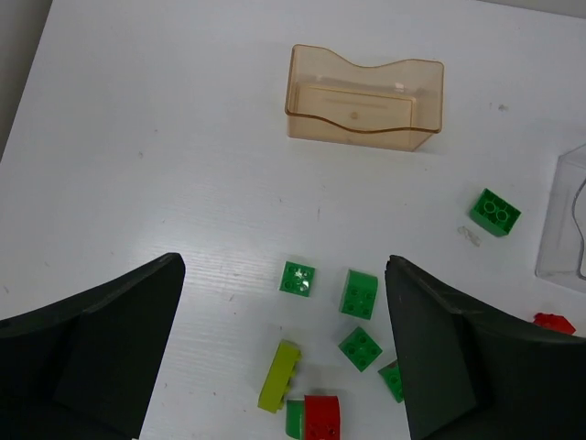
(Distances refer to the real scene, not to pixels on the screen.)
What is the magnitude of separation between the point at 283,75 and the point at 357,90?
92 mm

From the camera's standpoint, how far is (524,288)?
15.85 inches

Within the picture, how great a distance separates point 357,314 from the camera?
0.37m

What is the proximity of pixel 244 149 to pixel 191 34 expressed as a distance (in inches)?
6.51

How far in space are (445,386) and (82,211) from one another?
420mm

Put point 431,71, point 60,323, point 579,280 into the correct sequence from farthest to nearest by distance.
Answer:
point 579,280 > point 431,71 > point 60,323

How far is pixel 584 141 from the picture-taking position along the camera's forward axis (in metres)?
0.43

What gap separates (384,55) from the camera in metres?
0.45

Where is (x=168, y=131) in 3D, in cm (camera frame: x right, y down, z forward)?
(-14.6, -10.7, 42.0)

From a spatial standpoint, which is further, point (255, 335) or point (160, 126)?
point (160, 126)

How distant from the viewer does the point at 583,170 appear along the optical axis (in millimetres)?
428

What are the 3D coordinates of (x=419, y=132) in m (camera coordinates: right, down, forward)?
(0.129, -0.093, 0.366)

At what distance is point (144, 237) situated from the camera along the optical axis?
398 millimetres

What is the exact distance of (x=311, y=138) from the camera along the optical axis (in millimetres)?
421

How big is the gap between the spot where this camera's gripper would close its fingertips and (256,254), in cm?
25.3

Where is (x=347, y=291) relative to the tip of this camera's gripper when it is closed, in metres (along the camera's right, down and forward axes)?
(0.063, 0.054, 0.227)

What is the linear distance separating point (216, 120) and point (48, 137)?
0.640 ft

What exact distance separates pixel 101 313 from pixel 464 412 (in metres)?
0.09

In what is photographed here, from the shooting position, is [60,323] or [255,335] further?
[255,335]

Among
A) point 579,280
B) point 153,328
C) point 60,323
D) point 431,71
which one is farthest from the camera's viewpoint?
point 579,280

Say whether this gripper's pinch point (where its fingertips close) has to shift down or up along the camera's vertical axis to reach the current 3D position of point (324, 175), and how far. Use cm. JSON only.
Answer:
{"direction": "up", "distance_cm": 7.2}

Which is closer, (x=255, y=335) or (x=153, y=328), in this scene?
(x=153, y=328)

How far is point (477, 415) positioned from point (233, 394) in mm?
347

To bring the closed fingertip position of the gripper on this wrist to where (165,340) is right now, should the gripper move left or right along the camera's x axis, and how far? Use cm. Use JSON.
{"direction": "left", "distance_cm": 4.1}

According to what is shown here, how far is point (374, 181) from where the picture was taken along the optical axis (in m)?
0.42

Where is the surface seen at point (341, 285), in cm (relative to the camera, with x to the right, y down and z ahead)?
(5.3, 6.8, 39.7)

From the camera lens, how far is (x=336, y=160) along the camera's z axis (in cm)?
42.0
